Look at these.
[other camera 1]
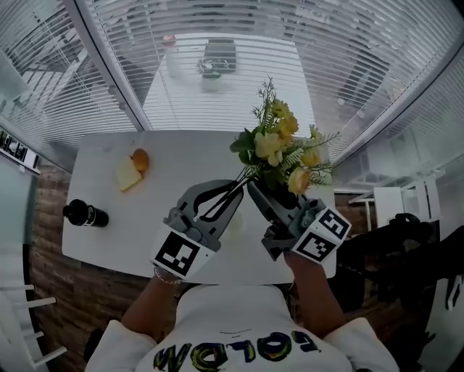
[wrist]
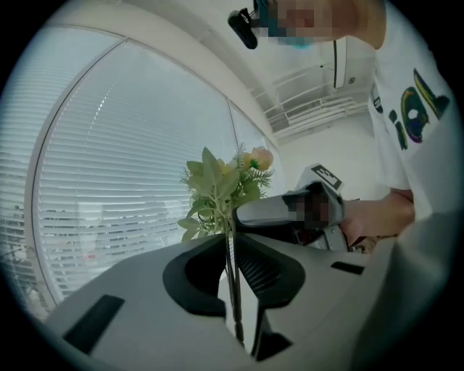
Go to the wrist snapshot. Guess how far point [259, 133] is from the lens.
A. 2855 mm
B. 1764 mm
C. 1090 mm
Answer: B.
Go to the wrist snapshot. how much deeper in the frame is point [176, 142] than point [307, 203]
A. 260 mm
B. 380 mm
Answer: B.
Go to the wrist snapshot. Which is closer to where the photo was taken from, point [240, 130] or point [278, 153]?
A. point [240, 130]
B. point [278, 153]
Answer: A.
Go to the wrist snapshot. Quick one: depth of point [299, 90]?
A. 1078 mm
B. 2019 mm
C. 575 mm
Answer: B.
